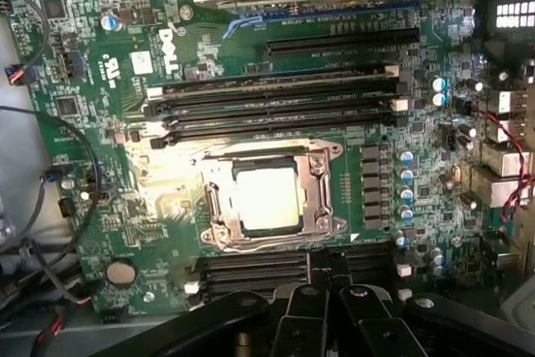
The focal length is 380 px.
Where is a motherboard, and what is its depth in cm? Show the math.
Location: (262, 111)
Edges: (49, 113), (478, 93)
Size in the image = sqrt((478 - 49)**2 + (113 - 93)**2) = 429 px
Real size ~ 27.5 cm
Depth = focal length * real size / size in the image = 380 * 27.5 / 429 = 24.4 cm
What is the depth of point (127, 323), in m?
0.284
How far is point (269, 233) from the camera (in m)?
0.263
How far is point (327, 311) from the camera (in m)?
0.098
